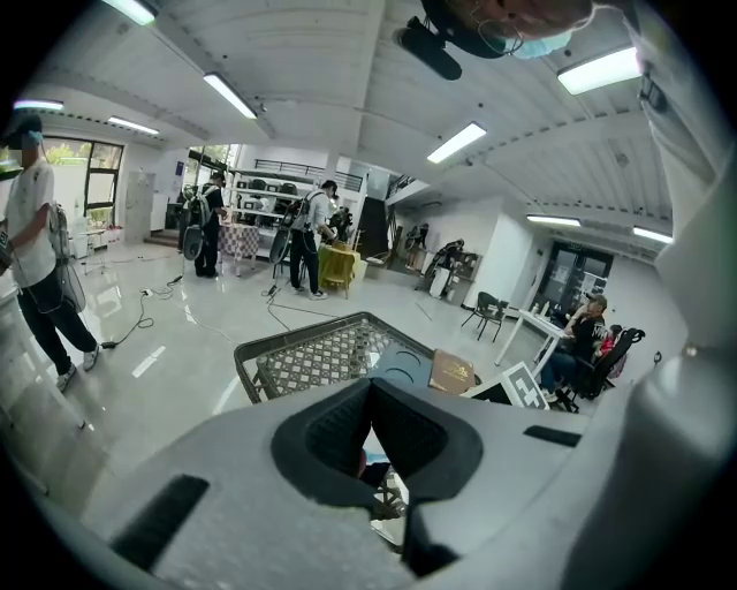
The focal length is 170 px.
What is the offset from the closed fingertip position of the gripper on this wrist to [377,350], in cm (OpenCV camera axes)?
(2.2, 16.0, 52.2)

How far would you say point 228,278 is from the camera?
217.2 cm

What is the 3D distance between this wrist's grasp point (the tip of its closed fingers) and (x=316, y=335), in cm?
55.2

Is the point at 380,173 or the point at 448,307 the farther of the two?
the point at 380,173

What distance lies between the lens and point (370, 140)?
2.701 m

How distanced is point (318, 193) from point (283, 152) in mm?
6077

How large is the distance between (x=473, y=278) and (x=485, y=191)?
6.634 feet

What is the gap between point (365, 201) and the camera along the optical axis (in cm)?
559.2

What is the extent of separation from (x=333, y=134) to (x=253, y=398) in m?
4.139

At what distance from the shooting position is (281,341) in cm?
52.5

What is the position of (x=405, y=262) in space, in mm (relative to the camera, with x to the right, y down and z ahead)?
(1154, -1008, 5332)

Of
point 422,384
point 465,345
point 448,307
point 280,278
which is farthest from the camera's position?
point 448,307

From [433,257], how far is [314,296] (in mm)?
3238

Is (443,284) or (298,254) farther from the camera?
(443,284)

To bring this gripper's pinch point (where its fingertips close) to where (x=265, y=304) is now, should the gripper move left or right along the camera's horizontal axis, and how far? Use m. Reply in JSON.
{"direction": "left", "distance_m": 1.227}

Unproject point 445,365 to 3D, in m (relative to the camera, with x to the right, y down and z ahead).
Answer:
(0.258, 0.244, 0.538)

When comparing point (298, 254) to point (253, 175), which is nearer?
point (298, 254)

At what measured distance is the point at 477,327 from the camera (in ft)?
9.432

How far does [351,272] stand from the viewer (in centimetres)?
257.1

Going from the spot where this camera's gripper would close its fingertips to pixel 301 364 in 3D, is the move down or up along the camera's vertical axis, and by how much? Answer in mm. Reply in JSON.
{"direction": "down", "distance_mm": 153}

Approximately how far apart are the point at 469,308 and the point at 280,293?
12.672 feet

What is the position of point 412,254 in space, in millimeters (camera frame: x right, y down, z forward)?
(1328, -1222, 5121)

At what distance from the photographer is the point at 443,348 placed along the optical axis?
6.505ft

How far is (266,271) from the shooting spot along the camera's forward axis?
110.32 inches

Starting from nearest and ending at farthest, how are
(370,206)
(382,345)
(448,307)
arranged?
(382,345) < (448,307) < (370,206)

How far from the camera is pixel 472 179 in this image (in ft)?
9.467

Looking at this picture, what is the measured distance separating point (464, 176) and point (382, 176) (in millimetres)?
3807
